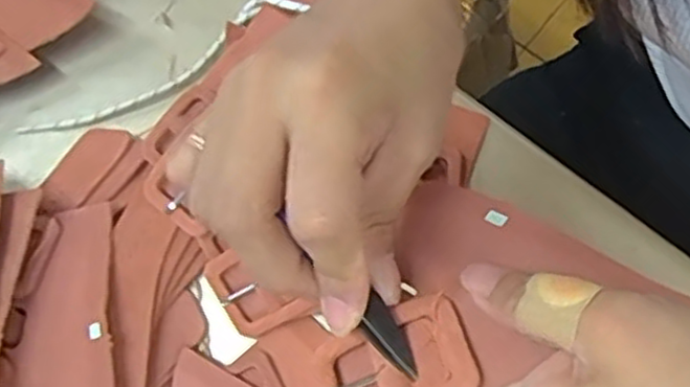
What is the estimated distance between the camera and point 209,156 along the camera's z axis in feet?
0.81

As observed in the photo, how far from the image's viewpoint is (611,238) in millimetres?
396

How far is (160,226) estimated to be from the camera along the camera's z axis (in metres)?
0.43

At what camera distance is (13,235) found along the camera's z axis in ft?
1.37

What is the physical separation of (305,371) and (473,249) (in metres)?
0.16

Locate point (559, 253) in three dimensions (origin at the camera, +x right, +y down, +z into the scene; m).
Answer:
(0.077, 0.022, 0.256)

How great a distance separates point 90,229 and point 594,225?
0.894ft

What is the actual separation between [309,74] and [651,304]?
0.12 m

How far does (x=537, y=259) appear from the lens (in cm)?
25.6

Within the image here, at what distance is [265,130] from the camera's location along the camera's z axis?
230 mm

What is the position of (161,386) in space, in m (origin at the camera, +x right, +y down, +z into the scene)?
(-0.092, 0.102, 0.409)

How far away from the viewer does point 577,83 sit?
54.3cm

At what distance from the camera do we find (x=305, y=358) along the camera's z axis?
1.298 ft

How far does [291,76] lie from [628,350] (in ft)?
0.41

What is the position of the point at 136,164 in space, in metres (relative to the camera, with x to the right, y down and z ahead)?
(-0.111, -0.014, 0.447)

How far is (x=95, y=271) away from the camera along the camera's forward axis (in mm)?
416
